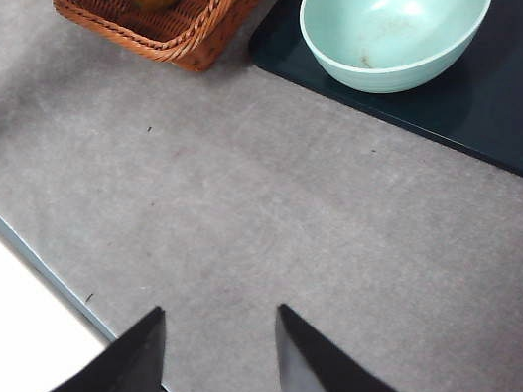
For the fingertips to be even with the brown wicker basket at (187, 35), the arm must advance 27.0 centimeters.
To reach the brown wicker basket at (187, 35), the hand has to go left.
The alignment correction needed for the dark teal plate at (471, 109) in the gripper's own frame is 17.3 centimeters right and 2.7 centimeters up.
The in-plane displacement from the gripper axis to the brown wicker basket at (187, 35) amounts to 2.5 centimeters left and 7.5 centimeters up.
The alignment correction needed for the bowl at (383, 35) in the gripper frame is 12.9 centimeters right and 7.5 centimeters up.
